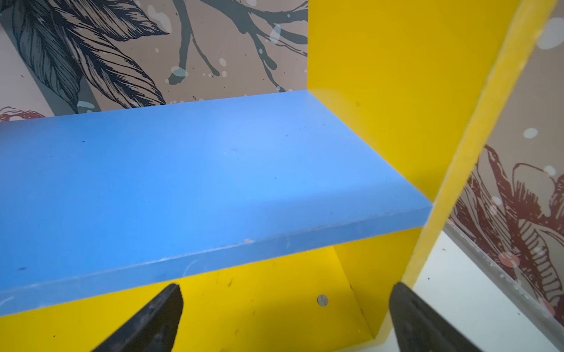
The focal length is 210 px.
(1) Point 486,320 and point 386,140: which one is nearer to the camera? Answer in a sentence.
Solution: From the camera's viewpoint, the closer of point 486,320 and point 386,140 is point 386,140.
(2) For this image, determine the depth of point 295,333. Answer in a sentence.
Solution: In camera coordinates, point 295,333 has a depth of 6.8 in.
(3) Point 230,130 or point 263,215: which one is farther away from the camera? Answer in a sentence.
Solution: Out of point 230,130 and point 263,215, the one further from the camera is point 230,130.
